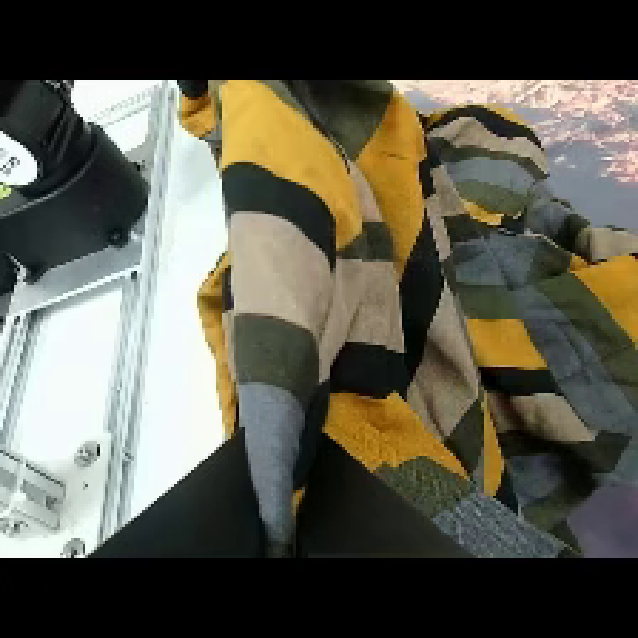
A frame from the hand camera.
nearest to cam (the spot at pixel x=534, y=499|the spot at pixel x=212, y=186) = The spot at pixel x=534, y=499
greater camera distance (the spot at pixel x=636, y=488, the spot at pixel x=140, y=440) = The spot at pixel x=140, y=440
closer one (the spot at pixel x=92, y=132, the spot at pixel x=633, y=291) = The spot at pixel x=633, y=291
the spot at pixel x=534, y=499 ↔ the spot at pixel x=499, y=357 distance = 2.8 in
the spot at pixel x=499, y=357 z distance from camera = 11.8 in
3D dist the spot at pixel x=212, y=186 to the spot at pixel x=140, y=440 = 10.6 in
